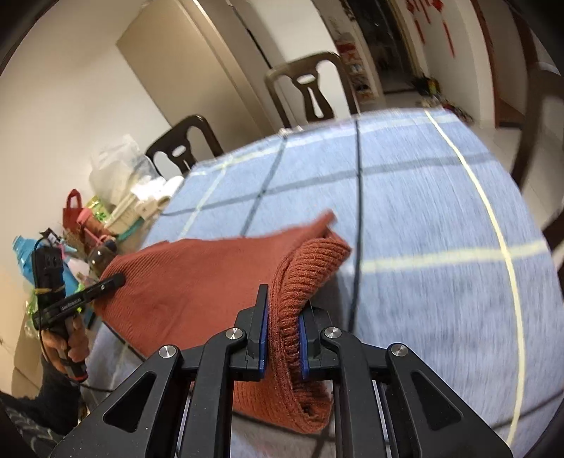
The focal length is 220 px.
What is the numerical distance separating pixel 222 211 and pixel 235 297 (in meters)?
0.23

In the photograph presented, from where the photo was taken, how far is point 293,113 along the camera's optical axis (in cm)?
108.7

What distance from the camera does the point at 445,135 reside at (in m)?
0.25

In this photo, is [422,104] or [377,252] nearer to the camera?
[377,252]

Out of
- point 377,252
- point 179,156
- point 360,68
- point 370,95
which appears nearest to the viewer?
point 377,252

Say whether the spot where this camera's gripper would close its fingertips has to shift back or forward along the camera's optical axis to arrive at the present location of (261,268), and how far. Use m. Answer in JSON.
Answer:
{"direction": "forward", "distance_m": 0.072}

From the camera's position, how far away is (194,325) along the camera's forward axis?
0.19 m

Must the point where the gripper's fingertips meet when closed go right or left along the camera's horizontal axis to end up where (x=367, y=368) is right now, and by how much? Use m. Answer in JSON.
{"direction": "right", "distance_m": 0.027}

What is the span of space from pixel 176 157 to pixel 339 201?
0.87m

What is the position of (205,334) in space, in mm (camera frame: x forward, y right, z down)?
(178, -69, 91)

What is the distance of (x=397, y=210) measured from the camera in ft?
0.70

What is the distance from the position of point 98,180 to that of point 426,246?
1125mm

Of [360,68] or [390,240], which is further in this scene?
[360,68]

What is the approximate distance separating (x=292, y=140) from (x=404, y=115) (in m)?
0.25

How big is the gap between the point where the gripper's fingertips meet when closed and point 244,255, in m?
0.11

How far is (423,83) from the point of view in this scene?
1.89 m

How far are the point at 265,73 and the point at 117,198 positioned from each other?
41.54 inches

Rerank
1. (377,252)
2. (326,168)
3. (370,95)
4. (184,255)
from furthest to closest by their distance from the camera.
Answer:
1. (370,95)
2. (326,168)
3. (184,255)
4. (377,252)

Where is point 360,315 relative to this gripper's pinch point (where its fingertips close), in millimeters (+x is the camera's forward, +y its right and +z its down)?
(35, 66, 29)

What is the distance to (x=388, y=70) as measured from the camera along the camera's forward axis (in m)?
2.70

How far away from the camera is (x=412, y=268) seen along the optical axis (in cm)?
16.6

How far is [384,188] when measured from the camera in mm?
244

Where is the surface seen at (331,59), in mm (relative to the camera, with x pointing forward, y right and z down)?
(717, 233, -802)

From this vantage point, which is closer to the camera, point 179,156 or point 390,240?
point 390,240

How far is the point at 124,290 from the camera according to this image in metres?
0.24

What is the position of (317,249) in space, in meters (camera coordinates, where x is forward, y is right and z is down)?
(0.124, 0.022, 0.007)

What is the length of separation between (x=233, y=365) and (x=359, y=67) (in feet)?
10.72
